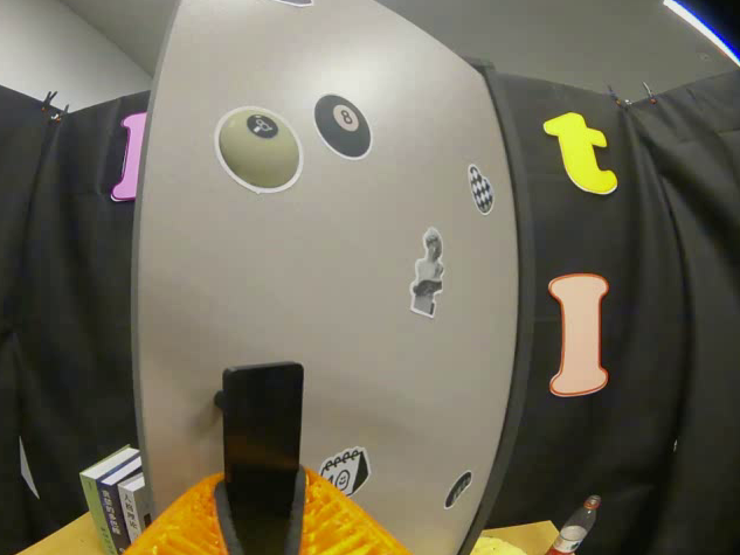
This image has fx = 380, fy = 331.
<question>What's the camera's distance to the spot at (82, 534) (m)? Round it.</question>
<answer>0.43m</answer>
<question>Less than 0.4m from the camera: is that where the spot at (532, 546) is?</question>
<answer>no</answer>
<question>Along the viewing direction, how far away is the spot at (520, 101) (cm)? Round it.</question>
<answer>79cm</answer>
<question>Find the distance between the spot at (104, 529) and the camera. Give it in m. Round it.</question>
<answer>0.38m</answer>
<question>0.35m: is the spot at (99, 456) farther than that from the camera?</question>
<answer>yes</answer>
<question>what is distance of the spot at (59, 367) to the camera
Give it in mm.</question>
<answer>643mm</answer>
